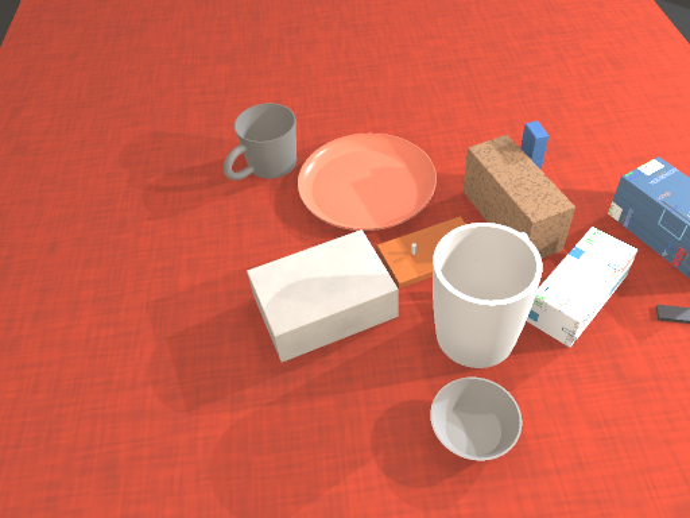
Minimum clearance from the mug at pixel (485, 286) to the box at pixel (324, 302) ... 3.6 centimeters
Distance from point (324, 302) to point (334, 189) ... 21.2 centimeters
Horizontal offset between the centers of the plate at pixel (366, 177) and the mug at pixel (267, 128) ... 13.6 centimeters
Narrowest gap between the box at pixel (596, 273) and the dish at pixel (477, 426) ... 9.3 centimeters
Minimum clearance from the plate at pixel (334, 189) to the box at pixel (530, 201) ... 3.3 centimeters
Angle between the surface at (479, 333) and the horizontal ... 87°
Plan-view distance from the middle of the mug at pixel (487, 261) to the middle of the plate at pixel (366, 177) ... 24.5 centimeters
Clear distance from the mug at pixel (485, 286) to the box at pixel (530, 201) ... 3.1 centimeters
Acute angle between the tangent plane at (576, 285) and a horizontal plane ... 0°
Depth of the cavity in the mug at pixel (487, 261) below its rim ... 10.8 centimeters
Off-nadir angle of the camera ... 40°
